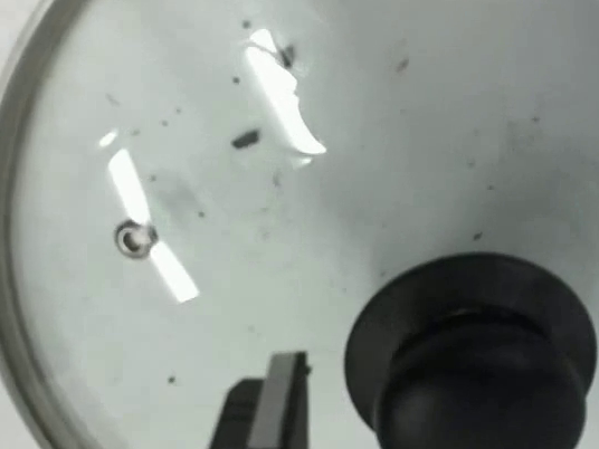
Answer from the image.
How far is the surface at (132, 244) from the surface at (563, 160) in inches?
4.8 inches

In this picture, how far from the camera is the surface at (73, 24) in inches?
8.4 inches

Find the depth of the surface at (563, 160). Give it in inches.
8.6 inches

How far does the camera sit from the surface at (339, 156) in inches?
8.7 inches

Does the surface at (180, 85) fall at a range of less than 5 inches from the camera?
No

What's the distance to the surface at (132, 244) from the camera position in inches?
9.4 inches

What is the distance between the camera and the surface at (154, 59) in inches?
8.4 inches

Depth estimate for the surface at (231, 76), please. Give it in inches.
8.5 inches

